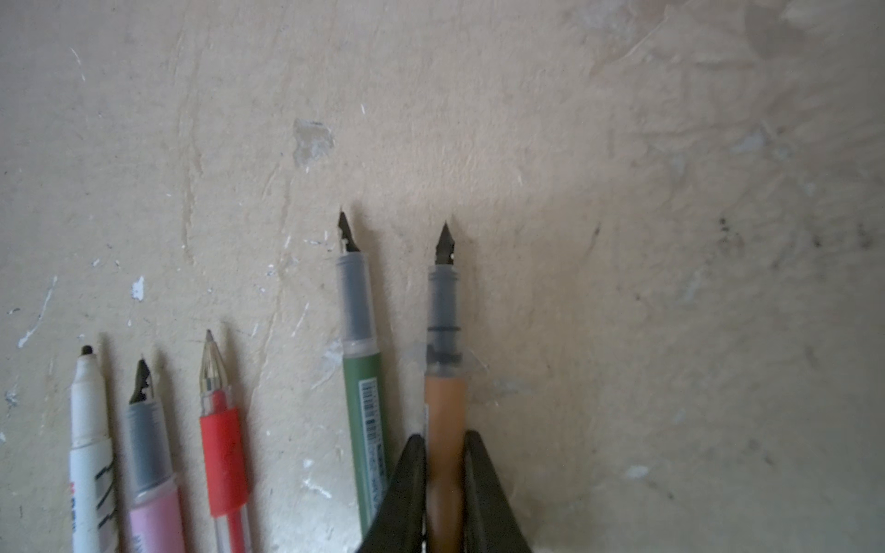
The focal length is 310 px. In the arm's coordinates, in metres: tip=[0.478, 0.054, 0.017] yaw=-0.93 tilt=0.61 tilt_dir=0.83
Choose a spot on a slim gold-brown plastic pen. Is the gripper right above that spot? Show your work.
Slim gold-brown plastic pen: at (445, 402)
Where the gripper would land: (442, 453)
Offset right in the picture: about 0.003 m
Offset up in the picture: about 0.017 m
Picture right, in the arm's axes = (cos(yaw), sin(yaw)) = (cos(-0.93), sin(-0.93)) = (0.598, -0.802)
Picture up, in the arm's axes = (-sin(yaw), cos(yaw)) = (0.802, 0.598)
Move = offset right * picture right + offset up * picture up = 0.003 * (0.598, -0.802) + 0.017 * (0.802, 0.598) = (0.015, 0.008) m
New position = tip + move = (0.478, 0.054) + (0.015, 0.008) = (0.493, 0.062) m
Distance to move = sqrt(0.015^2 + 0.008^2) = 0.017 m
Lined up (within 0.02 m)? 0.017 < 0.02, so yes
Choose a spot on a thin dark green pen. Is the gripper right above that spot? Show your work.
Thin dark green pen: at (364, 406)
Where the gripper would land: (442, 453)
Offset right in the picture: about -0.024 m
Offset up in the picture: about 0.013 m
Picture right, in the arm's axes = (cos(yaw), sin(yaw)) = (cos(-0.93), sin(-0.93)) = (0.598, -0.802)
Picture up, in the arm's axes = (-sin(yaw), cos(yaw)) = (0.802, 0.598)
Move = offset right * picture right + offset up * picture up = -0.024 * (0.598, -0.802) + 0.013 * (0.802, 0.598) = (-0.004, 0.027) m
New position = tip + move = (0.478, 0.054) + (-0.004, 0.027) = (0.474, 0.081) m
Distance to move = sqrt((-0.004)^2 + 0.027^2) = 0.027 m
Lined up (within 0.02 m)? 0.027 >= 0.02, so no
